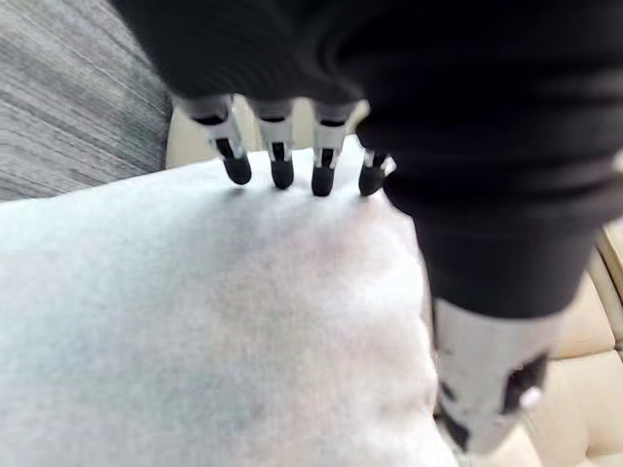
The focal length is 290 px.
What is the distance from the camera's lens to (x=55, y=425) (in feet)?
0.321

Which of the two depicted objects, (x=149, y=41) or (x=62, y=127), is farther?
(x=62, y=127)

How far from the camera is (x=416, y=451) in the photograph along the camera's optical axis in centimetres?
9.8

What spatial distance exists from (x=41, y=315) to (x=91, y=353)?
27 millimetres

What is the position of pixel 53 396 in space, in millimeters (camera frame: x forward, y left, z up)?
(104, 95, -55)

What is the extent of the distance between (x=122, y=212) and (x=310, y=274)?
0.291 feet

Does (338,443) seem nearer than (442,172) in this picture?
No

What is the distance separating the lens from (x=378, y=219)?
0.507ft

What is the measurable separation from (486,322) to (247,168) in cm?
12.8

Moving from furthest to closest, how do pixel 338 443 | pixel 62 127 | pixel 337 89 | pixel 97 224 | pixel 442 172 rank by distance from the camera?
pixel 62 127 → pixel 97 224 → pixel 338 443 → pixel 337 89 → pixel 442 172

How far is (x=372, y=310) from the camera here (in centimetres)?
13.3

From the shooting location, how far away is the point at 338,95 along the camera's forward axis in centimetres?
7.8

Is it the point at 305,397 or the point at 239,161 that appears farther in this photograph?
the point at 239,161

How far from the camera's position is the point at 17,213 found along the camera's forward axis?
0.131 m

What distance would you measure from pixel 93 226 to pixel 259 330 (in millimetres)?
85

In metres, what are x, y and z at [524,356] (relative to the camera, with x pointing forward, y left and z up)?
(0.065, -0.046, -0.025)

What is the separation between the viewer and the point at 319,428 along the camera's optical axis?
0.355ft

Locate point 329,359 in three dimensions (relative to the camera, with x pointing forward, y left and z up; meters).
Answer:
(0.123, -0.004, -0.049)

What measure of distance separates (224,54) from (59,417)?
127 mm

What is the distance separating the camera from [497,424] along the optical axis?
0.081 m

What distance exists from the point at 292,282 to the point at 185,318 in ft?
0.156

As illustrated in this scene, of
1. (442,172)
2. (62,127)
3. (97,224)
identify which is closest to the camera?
(442,172)

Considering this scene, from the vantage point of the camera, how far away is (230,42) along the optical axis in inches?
2.45
